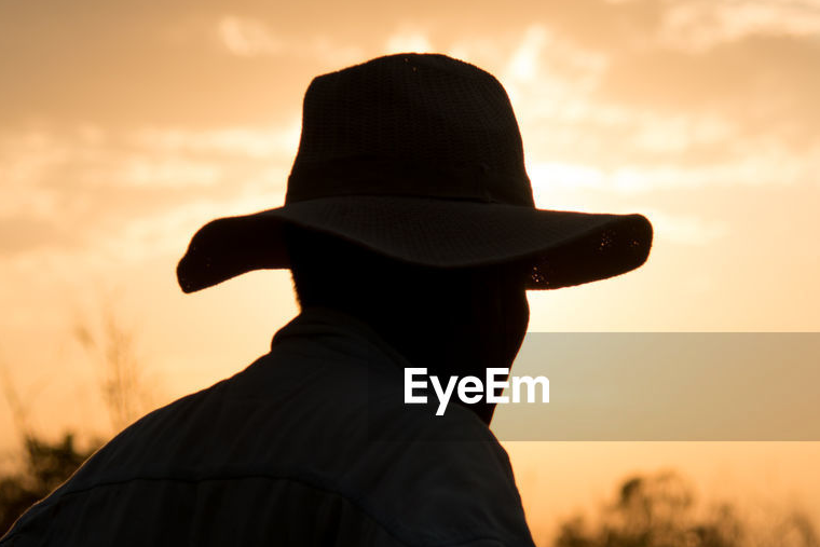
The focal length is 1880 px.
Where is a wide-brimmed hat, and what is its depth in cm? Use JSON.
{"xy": [418, 182], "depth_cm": 145.5}
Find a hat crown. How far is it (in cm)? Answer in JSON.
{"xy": [410, 134], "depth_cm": 146.1}
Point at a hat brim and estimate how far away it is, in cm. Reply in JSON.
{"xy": [426, 237], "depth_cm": 137.2}
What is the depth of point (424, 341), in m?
1.40
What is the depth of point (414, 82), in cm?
147.7
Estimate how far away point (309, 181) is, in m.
1.49
